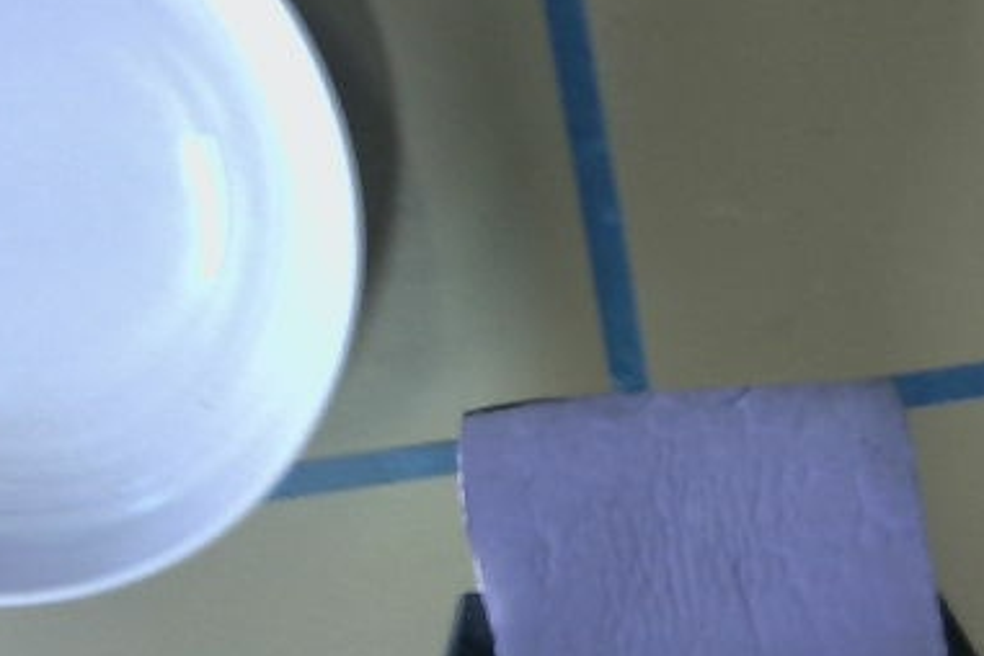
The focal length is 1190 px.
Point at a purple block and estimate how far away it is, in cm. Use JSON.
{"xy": [703, 561], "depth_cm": 13.5}
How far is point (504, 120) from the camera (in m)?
0.292
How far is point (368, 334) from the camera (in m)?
0.307
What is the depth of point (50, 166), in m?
0.292
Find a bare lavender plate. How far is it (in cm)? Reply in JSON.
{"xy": [1, 176], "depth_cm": 29.3}
